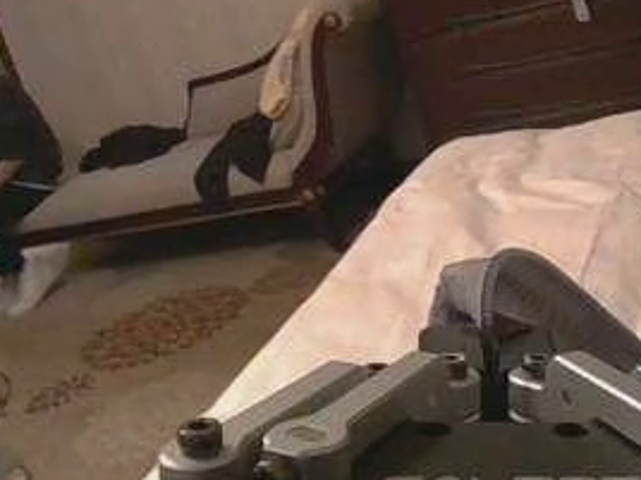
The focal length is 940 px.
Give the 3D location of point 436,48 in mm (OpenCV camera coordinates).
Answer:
(419, -689, 3307)

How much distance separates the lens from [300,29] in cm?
328.7

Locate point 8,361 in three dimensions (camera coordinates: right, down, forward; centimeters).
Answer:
(-108.5, 41.8, 351.8)

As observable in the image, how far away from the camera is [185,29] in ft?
14.104

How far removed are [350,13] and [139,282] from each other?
1.433 meters

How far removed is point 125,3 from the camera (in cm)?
436.8

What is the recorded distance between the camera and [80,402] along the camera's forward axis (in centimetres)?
295.9

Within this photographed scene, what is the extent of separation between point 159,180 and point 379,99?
0.922m

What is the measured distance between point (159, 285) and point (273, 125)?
2.661ft

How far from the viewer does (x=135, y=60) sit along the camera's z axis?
14.691ft

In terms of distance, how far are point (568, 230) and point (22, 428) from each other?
211.1 cm

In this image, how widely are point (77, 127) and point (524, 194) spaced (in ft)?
12.032

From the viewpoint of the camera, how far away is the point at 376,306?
1.242m

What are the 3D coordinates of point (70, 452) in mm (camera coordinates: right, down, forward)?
(-653, 557, 2667)

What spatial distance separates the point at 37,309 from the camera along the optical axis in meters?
4.014

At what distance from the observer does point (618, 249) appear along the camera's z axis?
116.1 cm

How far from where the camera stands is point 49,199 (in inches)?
159.71

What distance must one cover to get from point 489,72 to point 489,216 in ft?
6.358
